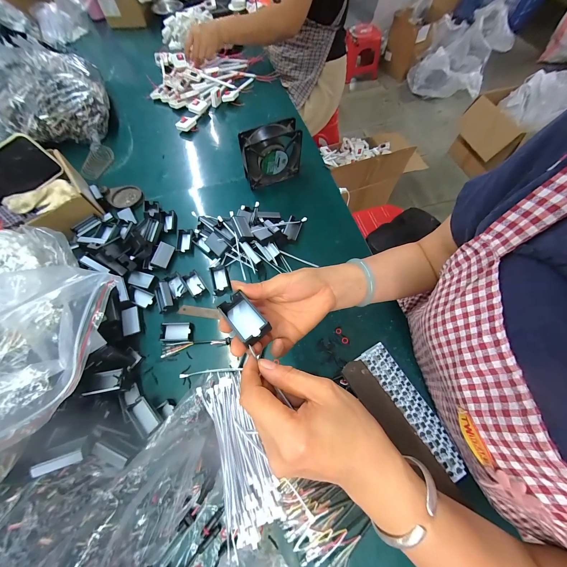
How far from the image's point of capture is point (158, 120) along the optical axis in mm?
672

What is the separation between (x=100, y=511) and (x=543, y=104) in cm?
206.6

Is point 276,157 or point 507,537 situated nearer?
point 507,537

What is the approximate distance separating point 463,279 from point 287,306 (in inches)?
7.01

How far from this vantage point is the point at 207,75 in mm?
727

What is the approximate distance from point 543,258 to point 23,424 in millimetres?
419

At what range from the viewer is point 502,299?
190mm

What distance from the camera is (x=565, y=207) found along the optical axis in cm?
16.9

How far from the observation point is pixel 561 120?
186 millimetres

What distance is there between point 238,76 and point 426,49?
176.8cm

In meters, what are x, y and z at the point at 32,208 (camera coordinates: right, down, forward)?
(-0.491, -0.147, 0.469)

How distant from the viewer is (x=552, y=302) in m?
0.16

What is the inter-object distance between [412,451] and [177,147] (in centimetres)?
80.2

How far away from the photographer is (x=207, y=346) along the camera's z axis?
412 mm

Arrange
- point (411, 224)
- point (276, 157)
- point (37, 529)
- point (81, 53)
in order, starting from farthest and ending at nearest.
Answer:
point (81, 53), point (411, 224), point (276, 157), point (37, 529)

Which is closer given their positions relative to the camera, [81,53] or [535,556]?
[535,556]

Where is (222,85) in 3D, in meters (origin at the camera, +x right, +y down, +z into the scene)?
(-0.184, -0.595, 0.721)

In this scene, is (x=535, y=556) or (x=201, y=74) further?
(x=201, y=74)

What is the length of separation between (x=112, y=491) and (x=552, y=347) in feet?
1.36

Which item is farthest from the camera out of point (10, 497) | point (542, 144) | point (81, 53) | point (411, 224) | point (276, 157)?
point (81, 53)

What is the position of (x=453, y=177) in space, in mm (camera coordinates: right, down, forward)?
(1108, -693, 1558)

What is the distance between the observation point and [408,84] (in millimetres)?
1941

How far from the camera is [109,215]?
0.49m
